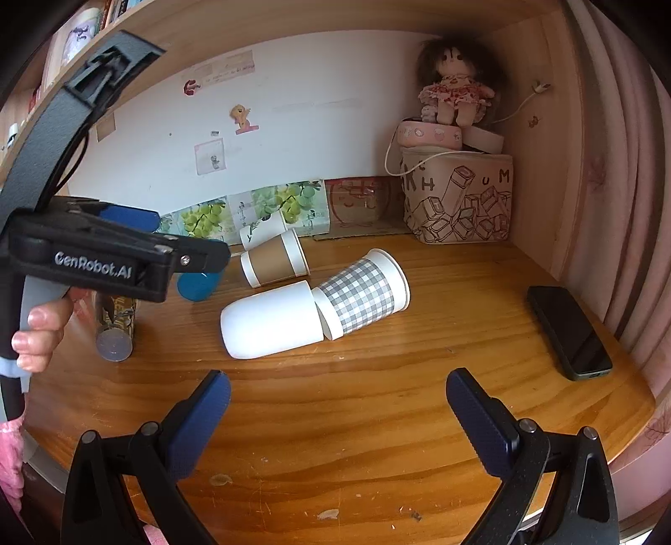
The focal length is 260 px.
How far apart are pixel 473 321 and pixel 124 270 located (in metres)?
0.29

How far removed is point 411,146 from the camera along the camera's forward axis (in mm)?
372

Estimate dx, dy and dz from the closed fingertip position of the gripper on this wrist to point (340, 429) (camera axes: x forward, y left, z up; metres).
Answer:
(0.046, 0.000, -0.063)

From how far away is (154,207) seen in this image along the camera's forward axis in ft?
1.59

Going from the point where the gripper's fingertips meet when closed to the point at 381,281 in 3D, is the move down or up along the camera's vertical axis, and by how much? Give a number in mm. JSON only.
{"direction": "up", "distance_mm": 50}

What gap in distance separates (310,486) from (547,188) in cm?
46.9

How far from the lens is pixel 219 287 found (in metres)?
0.37

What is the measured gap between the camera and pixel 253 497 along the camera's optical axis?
13.0 cm

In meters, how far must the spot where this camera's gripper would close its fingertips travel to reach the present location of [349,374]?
0.10

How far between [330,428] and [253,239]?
0.35 metres

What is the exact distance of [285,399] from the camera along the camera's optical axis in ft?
0.67

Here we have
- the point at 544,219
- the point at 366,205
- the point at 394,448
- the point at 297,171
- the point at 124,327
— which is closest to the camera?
the point at 394,448

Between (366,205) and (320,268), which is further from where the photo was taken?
(366,205)

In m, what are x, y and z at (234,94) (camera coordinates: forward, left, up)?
(0.370, 0.212, 0.408)

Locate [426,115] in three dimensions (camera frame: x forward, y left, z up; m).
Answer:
(0.360, -0.155, 0.321)

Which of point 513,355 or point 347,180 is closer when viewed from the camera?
point 513,355

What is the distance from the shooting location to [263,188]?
19.34 inches

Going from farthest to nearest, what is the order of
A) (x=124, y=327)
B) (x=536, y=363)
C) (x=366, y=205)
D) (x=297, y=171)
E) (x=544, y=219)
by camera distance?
(x=366, y=205)
(x=297, y=171)
(x=544, y=219)
(x=124, y=327)
(x=536, y=363)

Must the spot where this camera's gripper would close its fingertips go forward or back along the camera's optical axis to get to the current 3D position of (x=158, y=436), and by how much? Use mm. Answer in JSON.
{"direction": "back", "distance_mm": 71}

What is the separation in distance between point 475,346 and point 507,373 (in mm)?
44

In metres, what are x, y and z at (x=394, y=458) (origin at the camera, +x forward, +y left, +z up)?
(0.150, -0.038, -0.112)

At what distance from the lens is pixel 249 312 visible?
0.731 feet

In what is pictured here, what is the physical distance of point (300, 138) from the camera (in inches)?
17.29

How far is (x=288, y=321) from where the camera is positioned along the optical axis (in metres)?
0.22

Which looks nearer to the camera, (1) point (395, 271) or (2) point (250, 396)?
(2) point (250, 396)

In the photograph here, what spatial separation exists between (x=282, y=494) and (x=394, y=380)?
12.9cm

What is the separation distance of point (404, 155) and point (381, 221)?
6.15 inches
